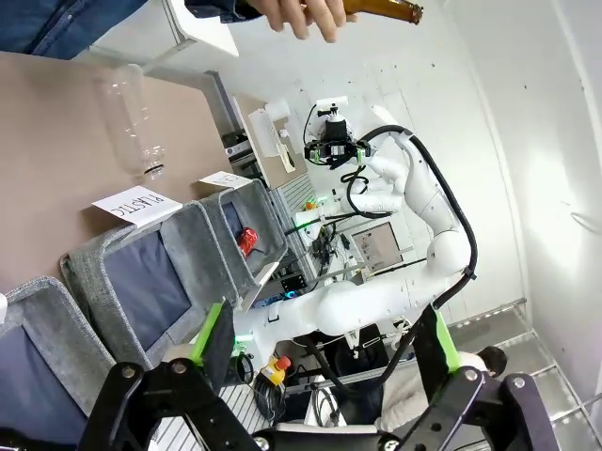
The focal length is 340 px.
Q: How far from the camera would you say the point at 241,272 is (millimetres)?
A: 734 millimetres
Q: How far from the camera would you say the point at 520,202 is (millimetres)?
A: 2891 millimetres
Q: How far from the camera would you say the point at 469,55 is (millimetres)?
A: 2611 millimetres
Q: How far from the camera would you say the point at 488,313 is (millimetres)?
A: 3567 millimetres
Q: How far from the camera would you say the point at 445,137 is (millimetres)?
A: 2942 millimetres
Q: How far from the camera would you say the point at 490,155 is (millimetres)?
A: 2923 millimetres
